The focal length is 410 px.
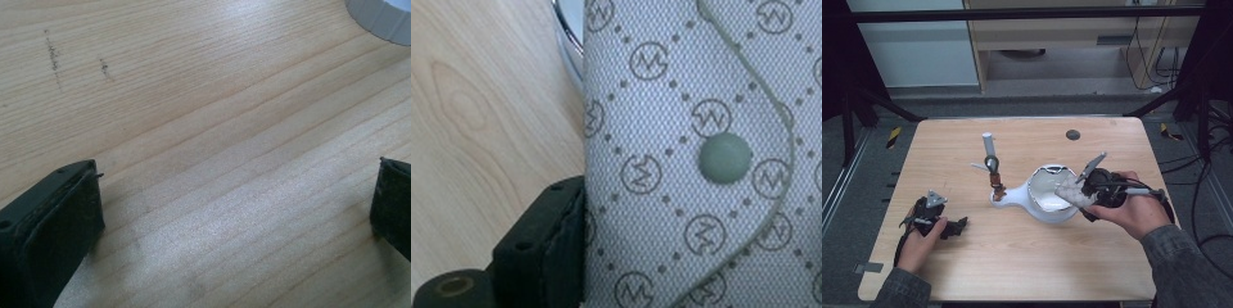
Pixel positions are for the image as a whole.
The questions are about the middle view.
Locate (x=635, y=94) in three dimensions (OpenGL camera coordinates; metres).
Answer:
(0.004, 0.012, -0.086)

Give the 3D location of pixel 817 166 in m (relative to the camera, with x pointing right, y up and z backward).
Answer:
(0.042, -0.003, -0.081)

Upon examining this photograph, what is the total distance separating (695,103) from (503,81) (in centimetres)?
18.0

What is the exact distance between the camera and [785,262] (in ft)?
0.260

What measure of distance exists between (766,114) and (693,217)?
26 millimetres

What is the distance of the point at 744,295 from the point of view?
3.15 inches

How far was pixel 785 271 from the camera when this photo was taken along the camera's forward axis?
0.260 feet

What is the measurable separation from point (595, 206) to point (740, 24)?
0.161 ft

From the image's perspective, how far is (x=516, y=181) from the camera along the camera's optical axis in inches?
9.21

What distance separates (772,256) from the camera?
80 millimetres

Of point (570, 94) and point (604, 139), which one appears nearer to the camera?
point (604, 139)

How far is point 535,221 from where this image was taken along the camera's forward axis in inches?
3.08

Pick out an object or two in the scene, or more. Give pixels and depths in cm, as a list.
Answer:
- pouch [712, 94]: 8.3 cm

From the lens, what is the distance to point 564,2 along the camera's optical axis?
178 mm

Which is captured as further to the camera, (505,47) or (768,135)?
(505,47)

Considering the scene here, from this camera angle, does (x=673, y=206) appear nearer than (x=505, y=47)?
Yes

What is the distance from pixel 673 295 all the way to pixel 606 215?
22mm

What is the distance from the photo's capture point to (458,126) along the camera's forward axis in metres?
0.238
